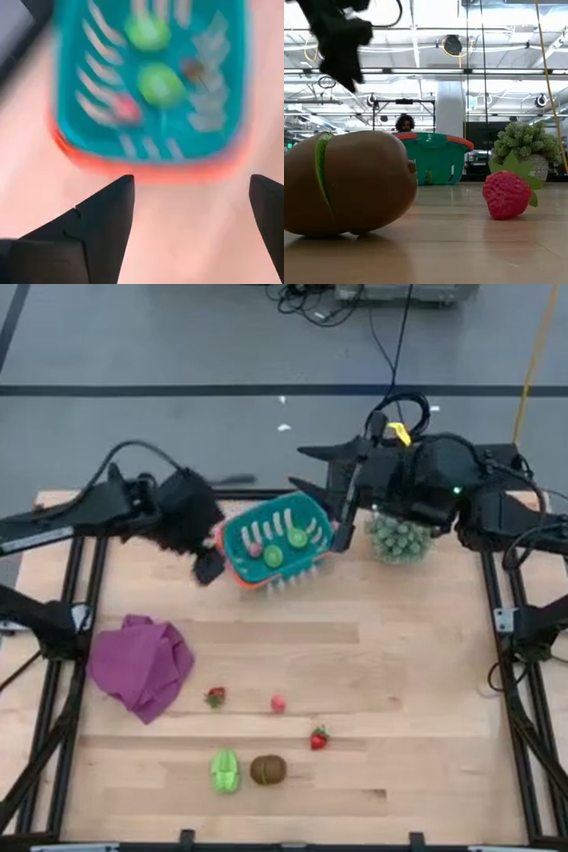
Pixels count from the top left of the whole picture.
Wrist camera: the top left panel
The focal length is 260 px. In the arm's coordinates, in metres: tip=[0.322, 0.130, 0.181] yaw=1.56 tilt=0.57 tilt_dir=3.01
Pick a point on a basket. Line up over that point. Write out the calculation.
Basket: pixel (162, 138)
Spot straight below the gripper: (168, 196)
Gap right in the picture ≈ -0.007 m
Gap up in the picture ≈ 0.065 m
Picture right, in the arm's axes = (cos(yaw), sin(yaw)) = (cos(1.56), sin(1.56)) = (0.011, 1.000)
Picture up, in the arm's axes = (-sin(yaw), cos(yaw)) = (-1.000, 0.011)
Move = gap right * picture right + gap up * picture up = -0.007 * (0.011, 1.000) + 0.065 * (-1.000, 0.011) = (-0.065, -0.006) m
Target = tip + move = (0.322, 0.130) + (-0.065, -0.006) = (0.257, 0.124) m
Distance to move = sqrt((-0.065)^2 + (-0.006)^2) = 0.065 m
Lined up before the move (within 0.02 m)? 0.065 >= 0.02, so no
